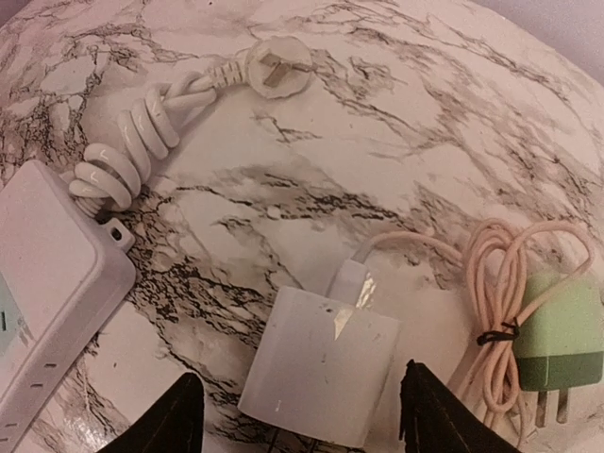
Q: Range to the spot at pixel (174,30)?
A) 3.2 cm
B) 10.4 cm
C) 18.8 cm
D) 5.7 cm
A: C) 18.8 cm
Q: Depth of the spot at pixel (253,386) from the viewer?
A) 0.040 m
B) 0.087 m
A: B) 0.087 m
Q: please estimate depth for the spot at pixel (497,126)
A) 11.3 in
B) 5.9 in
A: B) 5.9 in
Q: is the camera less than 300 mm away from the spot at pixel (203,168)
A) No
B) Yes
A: B) Yes
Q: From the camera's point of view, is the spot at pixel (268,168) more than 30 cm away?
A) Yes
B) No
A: B) No
